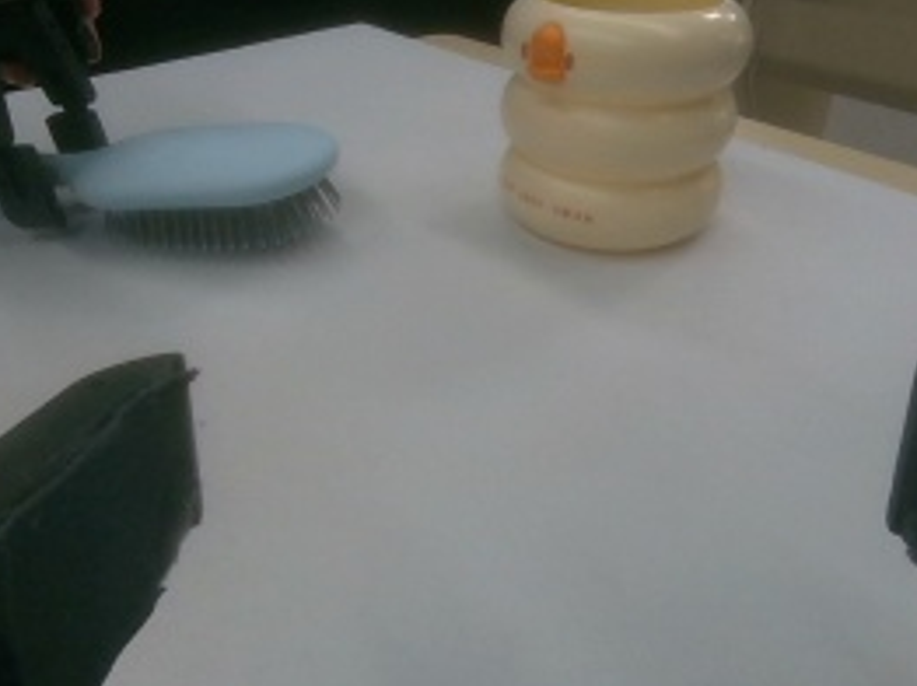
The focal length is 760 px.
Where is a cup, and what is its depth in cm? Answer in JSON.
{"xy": [624, 43], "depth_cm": 28.0}
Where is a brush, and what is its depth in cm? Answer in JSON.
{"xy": [211, 187], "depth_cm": 32.0}
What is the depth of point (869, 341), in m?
0.282
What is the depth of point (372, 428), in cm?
24.0
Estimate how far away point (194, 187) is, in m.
0.319
